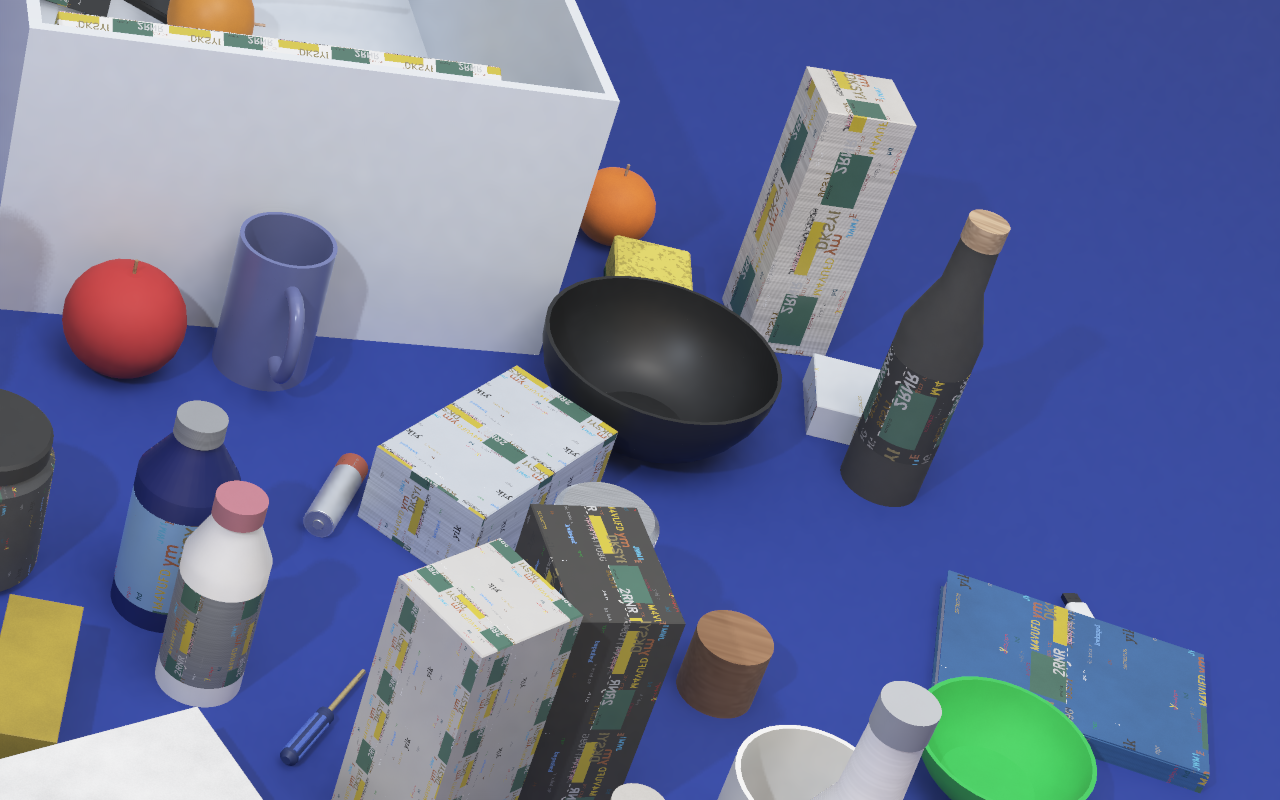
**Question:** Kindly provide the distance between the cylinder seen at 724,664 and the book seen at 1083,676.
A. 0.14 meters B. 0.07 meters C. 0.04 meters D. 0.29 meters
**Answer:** D.

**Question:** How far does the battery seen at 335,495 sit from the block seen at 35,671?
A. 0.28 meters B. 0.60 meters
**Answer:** A.

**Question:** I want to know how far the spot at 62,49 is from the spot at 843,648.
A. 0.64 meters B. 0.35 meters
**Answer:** A.

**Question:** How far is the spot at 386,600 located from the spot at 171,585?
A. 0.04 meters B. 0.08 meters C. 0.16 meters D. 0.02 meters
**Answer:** C.

